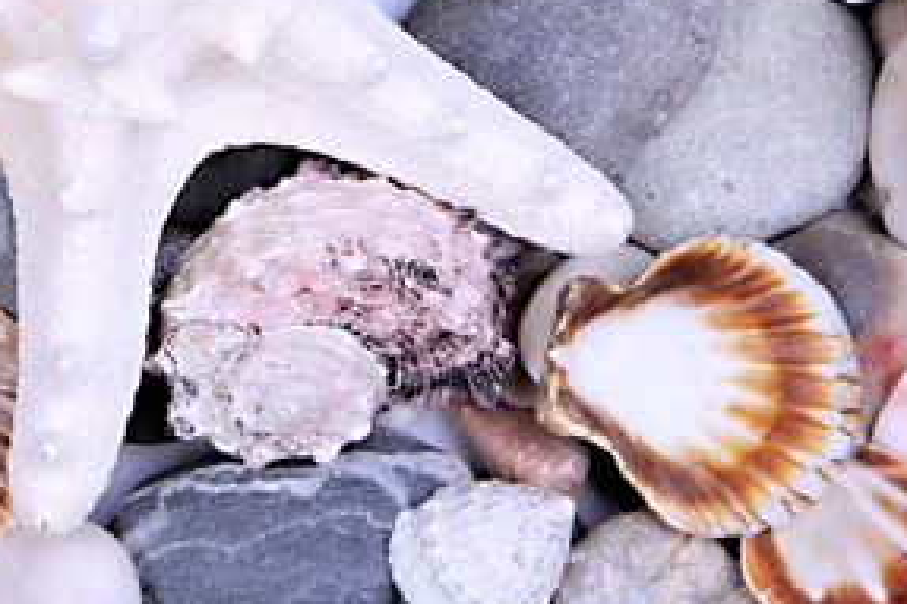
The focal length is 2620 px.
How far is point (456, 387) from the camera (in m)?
0.403
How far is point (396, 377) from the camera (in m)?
0.399
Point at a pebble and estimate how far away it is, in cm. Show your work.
Position in the image: (282, 548)
Opposite edges: (140, 577), (469, 475)
Apparent size = sqrt((469 - 140)^2 + (577 - 475)^2) = 344 px
Real size: about 5.3 cm
Depth = focal length * real size / apparent size = 2620 * 5.3 / 344 = 40.4 cm
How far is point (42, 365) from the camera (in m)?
0.376
